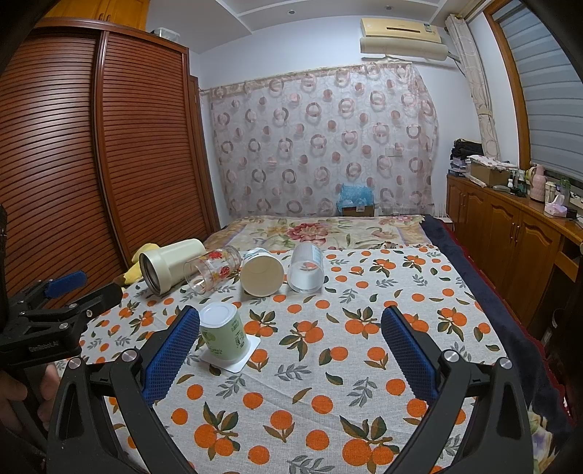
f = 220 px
Tell me if the point at 310,158 is nearer to the camera than 13 ft.
Options: Yes | No
Answer: Yes
Give me the depth of the point at 388,66.
Options: 4.9 ft | 2.4 ft | 9.9 ft
Answer: 4.9 ft
Which is more close to camera, the point at 319,231 or the point at 214,100?
Options: the point at 214,100 | the point at 319,231
Answer: the point at 319,231
From the camera's point of view, is the point at 433,132 or the point at 253,113 farther away?
Options: the point at 253,113 | the point at 433,132
Answer: the point at 253,113
What is the depth value of the point at 222,135?
Options: 4.2 ft | 7.1 ft
Answer: 7.1 ft
The point at 319,231 to the point at 214,100, how far?
Options: 6.4 ft | 1.4 ft | 2.9 ft | 13.9 ft
Answer: 6.4 ft
